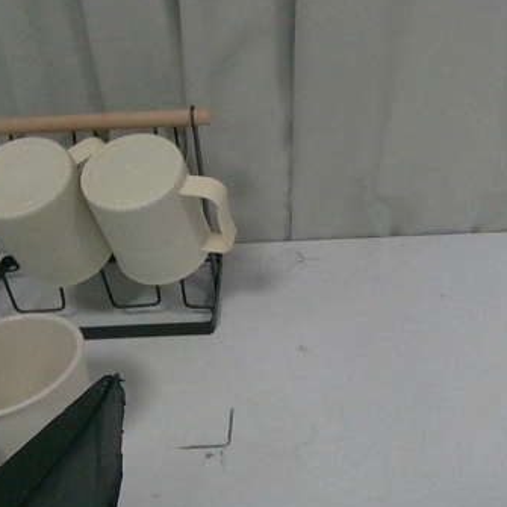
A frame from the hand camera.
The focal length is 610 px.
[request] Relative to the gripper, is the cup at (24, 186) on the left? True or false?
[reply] true
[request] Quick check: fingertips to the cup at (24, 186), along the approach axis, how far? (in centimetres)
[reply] around 31 centimetres
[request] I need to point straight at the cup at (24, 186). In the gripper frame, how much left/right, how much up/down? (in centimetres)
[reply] 20 centimetres to the left and 11 centimetres down
